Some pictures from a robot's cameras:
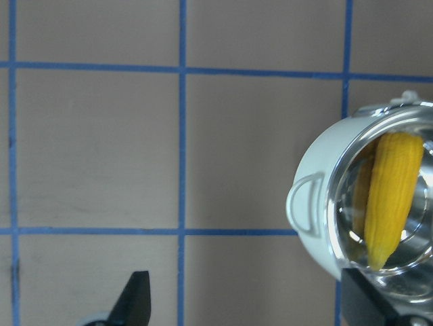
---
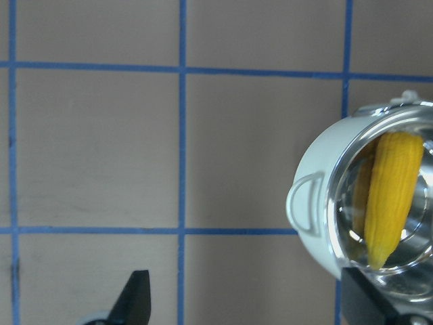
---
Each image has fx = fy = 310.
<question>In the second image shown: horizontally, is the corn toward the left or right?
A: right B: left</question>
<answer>A</answer>
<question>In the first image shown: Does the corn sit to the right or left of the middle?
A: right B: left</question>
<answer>A</answer>
